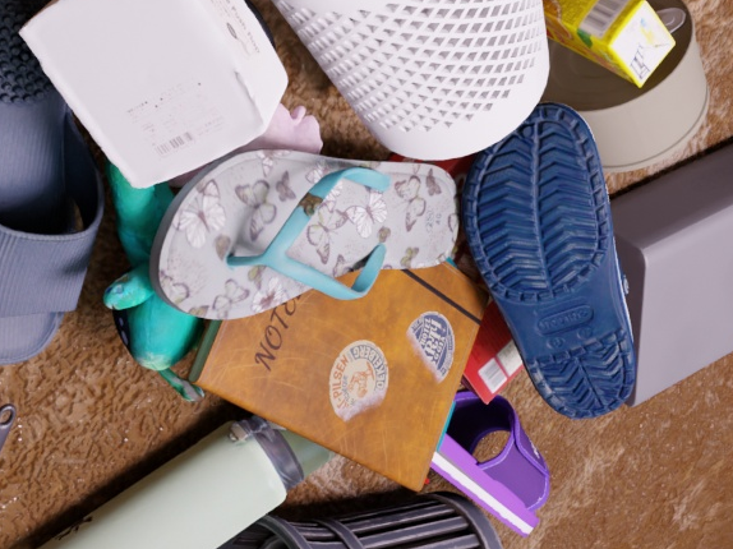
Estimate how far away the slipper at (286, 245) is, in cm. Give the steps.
Opposite edges: (151, 251), (458, 198)
Actual span across the view ≈ 19.6 cm
Span in the image = √((458 − 151)² + (251 − 198)²) = 312 px
Focal length ≈ 1170 px
Depth = focal length × actual span ÷ span in the image = 1170 × 19.6 ÷ 312 = 73.5 cm
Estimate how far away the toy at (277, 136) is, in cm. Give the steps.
Opposite edges: (169, 183), (322, 146)
Actual span across the view ≈ 10.3 cm
Span in the image = √((322 − 169)² + (183 − 146)²) = 157 px
Depth = focal length × actual span ÷ span in the image = 1170 × 10.3 ÷ 157 = 76.8 cm
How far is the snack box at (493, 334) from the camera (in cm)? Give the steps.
Opposite edges: (458, 158), (496, 396)
Actual span across the view ≈ 19.4 cm
Span in the image = √((496 − 458)² + (396 − 158)²) = 241 px
Depth = focal length × actual span ÷ span in the image = 1170 × 19.4 ÷ 241 = 94.2 cm
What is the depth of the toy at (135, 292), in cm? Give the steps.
Opposite edges: (117, 169), (164, 380)
Actual span across the view ≈ 13.3 cm
Span in the image = √((164 − 117)² + (380 − 169)²) = 216 px
Depth = focal length × actual span ÷ span in the image = 1170 × 13.3 ÷ 216 = 72.0 cm
